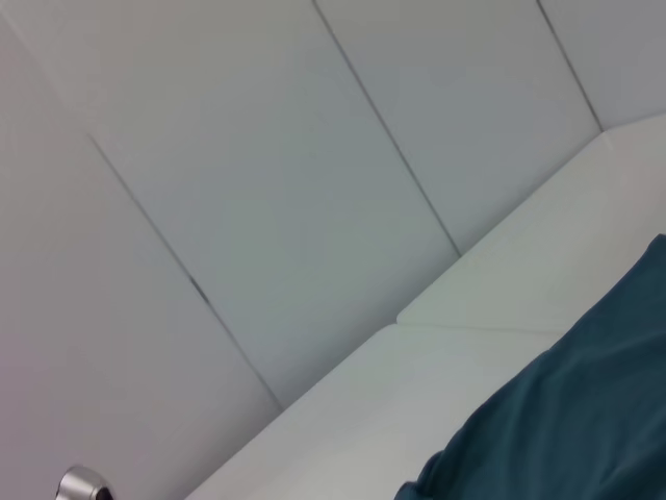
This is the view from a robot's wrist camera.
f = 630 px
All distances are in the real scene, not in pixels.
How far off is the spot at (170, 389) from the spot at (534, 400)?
From the spot at (534, 400) to the spot at (170, 389) it is 22.3 inches.

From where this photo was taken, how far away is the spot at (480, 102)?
From the lens, the spot at (480, 102) is about 44.0 inches away.

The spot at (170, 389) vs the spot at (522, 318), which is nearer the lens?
Between the spot at (170, 389) and the spot at (522, 318), the one that comes first in depth is the spot at (522, 318).

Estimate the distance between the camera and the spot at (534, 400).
Along the camera's viewing axis, the spot at (534, 400) is 22.6 inches out.

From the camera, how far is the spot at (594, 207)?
The picture puts the spot at (594, 207) at a depth of 35.9 inches.

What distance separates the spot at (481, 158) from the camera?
From where the picture was taken, the spot at (481, 158) is about 44.4 inches away.

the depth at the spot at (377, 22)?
In camera coordinates, the spot at (377, 22) has a depth of 40.8 inches.

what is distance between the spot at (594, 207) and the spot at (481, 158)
The vector from the spot at (594, 207) to the spot at (481, 158) has a length of 10.4 inches.

